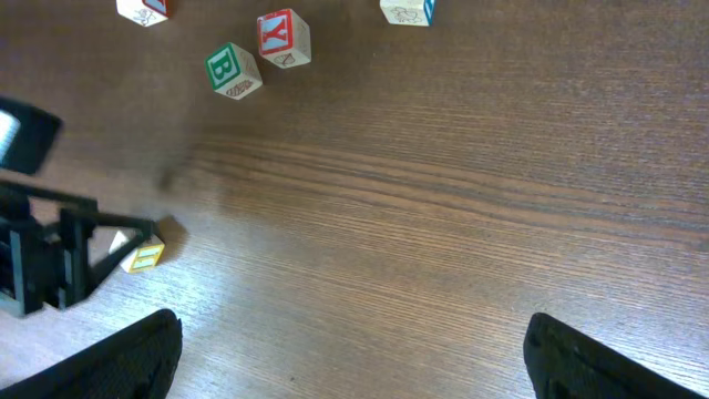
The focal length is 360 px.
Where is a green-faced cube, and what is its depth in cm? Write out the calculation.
Pixel: (233, 70)
Opposite edges: (212, 85), (254, 58)
Size in the image = √((254 - 212)² + (85 - 58)²) = 50 px
Actual size ≈ 4.4 cm
Depth = focal length × actual size / size in the image = 360 × 4.4 / 50 = 31.7 cm
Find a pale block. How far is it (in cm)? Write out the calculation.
Pixel: (281, 27)
Opposite edges: (258, 42), (310, 35)
Size in the image = √((310 - 258)² + (42 - 35)²) = 52 px
Actual size ≈ 4.2 cm
Depth = focal length × actual size / size in the image = 360 × 4.2 / 52 = 29.1 cm
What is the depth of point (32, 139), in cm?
22.8
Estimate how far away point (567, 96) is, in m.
0.24
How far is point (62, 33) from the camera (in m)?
0.40
